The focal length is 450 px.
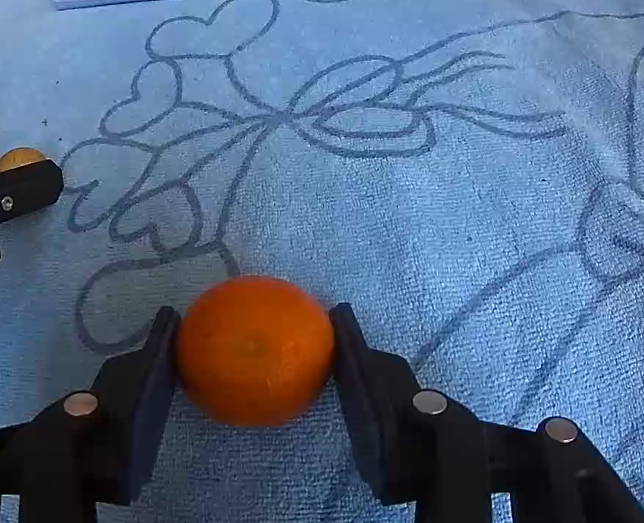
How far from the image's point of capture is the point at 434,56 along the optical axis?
7.38 inches

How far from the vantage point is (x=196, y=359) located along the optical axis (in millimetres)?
99

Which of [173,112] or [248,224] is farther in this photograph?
[173,112]

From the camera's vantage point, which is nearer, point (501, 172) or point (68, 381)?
point (68, 381)

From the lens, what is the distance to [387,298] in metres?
0.13

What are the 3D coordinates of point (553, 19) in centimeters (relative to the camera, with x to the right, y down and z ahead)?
(12.9, -12.1, 19.2)

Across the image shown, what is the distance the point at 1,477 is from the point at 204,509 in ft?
0.20

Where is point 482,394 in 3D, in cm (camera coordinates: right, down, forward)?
(4.5, 3.7, 11.6)

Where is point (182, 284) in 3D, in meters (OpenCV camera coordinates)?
(-0.045, 0.008, 0.141)

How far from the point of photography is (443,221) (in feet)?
0.47

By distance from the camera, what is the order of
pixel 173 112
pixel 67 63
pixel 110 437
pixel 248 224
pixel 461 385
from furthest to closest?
1. pixel 67 63
2. pixel 173 112
3. pixel 248 224
4. pixel 461 385
5. pixel 110 437

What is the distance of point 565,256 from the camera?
132 millimetres

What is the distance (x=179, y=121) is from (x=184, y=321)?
11.0 cm

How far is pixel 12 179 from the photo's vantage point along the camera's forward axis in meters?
0.14

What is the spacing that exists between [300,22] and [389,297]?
15.6 cm

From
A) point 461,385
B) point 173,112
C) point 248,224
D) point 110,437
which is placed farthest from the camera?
point 173,112

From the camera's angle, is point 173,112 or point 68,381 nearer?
point 68,381

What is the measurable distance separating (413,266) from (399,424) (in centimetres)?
6.6

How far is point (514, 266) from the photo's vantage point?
0.438 feet

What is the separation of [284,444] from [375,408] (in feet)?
0.14

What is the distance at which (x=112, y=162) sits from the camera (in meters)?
0.17

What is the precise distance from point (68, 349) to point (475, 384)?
0.13 meters

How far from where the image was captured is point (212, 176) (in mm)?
163
